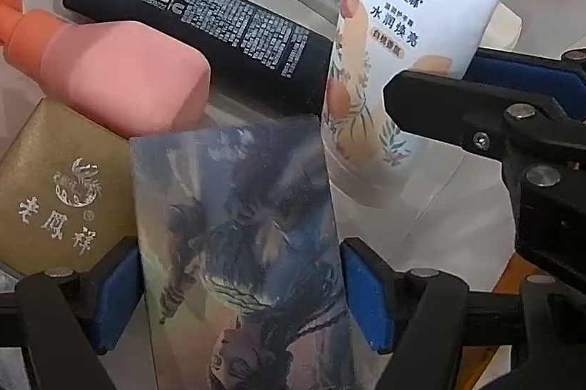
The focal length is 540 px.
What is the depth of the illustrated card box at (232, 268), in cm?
14.5
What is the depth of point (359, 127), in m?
0.18
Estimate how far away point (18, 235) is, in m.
0.16
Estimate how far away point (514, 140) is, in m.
0.11
